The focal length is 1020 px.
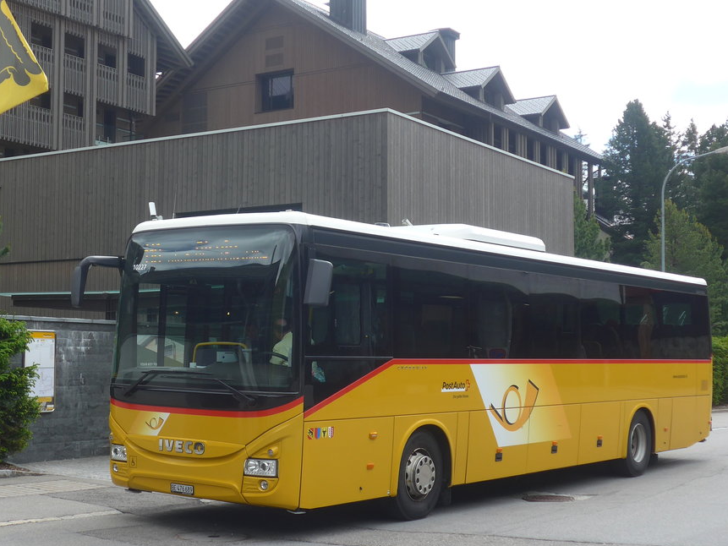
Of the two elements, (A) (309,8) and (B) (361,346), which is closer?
(B) (361,346)

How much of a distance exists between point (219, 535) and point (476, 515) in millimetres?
3027

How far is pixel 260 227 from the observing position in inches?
381

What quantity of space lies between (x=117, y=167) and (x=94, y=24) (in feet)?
87.1

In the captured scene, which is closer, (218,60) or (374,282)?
(374,282)

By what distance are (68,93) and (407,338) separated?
3945cm

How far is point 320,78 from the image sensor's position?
4190 centimetres

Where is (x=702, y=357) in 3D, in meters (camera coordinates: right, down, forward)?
(5.67, 1.42, 17.44)

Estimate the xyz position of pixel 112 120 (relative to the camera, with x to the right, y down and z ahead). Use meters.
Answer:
(-12.21, -7.42, 49.47)

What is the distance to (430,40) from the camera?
46.1 meters

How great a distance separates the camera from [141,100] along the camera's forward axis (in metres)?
48.6

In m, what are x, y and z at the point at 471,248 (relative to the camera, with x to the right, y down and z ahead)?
(1.25, -0.28, 12.01)

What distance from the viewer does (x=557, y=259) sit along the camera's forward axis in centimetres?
1378

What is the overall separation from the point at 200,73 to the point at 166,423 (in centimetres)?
3702

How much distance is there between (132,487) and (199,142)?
41.2 feet

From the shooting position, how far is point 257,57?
4336 centimetres

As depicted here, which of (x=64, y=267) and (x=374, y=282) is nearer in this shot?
(x=374, y=282)

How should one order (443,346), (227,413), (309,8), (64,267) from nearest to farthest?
(227,413), (443,346), (64,267), (309,8)

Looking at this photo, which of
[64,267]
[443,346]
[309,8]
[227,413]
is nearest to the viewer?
[227,413]

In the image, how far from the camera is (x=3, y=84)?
14178 mm

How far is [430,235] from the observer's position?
11666 millimetres

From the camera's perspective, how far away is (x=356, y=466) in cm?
991

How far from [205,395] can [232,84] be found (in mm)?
35593
